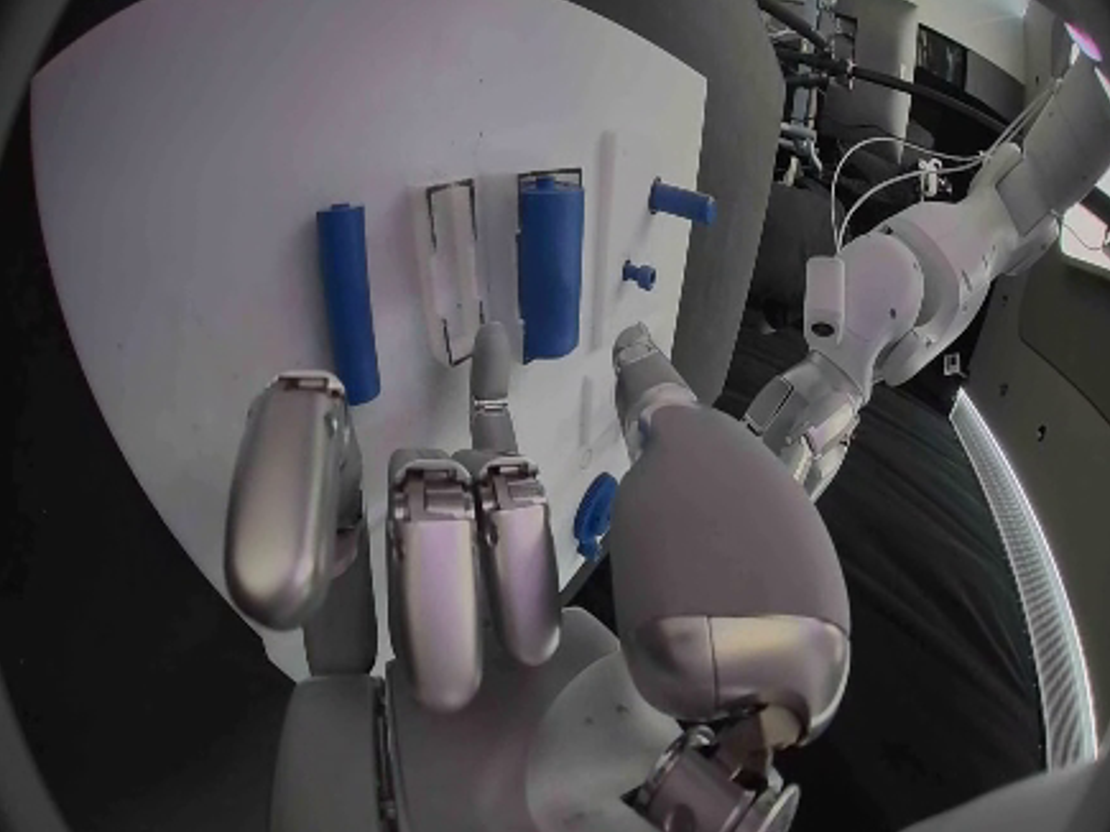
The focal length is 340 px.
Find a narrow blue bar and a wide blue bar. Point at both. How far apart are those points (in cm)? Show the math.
Narrow blue bar: pixel (345, 297), depth ≈ 8.7 cm
Wide blue bar: pixel (549, 264), depth ≈ 12.9 cm
Offset in the image plane ≈ 6.2 cm
Depth offset = 12.9 - 8.7 = 4.2 cm
Total distance = √(offset in the image plane² + depth offset²) = √(6.2² + 4.2²) = 7.5 cm
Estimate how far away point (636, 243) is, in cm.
21.8
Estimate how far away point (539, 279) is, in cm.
13.2
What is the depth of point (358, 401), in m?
0.102
